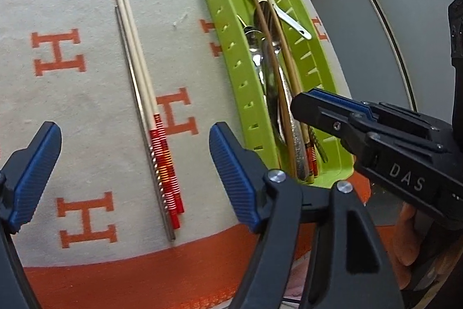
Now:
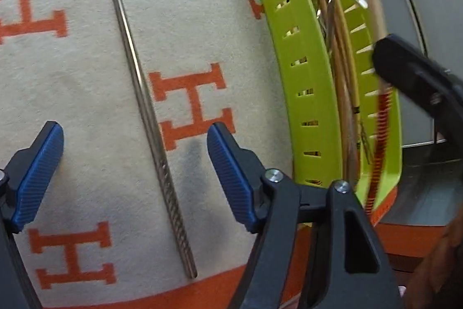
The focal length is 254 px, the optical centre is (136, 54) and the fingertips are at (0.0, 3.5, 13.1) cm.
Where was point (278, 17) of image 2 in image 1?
[229, 55]
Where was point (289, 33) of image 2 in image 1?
[236, 65]
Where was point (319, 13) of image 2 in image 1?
[254, 51]
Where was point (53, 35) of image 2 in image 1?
[76, 70]
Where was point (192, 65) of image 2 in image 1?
[166, 89]
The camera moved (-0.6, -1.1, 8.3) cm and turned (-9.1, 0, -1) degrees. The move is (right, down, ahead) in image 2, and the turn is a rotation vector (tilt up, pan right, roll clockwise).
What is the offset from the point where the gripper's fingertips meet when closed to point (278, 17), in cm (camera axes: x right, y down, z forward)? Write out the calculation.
Same point in image 1: (229, 55)
Lens distortion: too large to triangulate
Depth ≈ 15.8 cm
Right of the camera ≈ 10.1 cm
Down from the camera ≈ -2.6 cm
Offset = (right, down, depth) − fingertips = (10.1, -2.6, 15.8) − (0.0, 3.5, 13.1) = (10.1, -6.1, 2.7) cm
Between the fingers? no
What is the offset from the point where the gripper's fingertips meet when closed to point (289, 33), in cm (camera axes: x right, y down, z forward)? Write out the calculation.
Same point in image 1: (236, 65)
Lens distortion: too large to triangulate
Depth ≈ 14.8 cm
Right of the camera ≈ 10.3 cm
Down from the camera ≈ -1.4 cm
Offset = (right, down, depth) − fingertips = (10.3, -1.4, 14.8) − (0.0, 3.5, 13.1) = (10.3, -4.9, 1.7) cm
Between the fingers? no
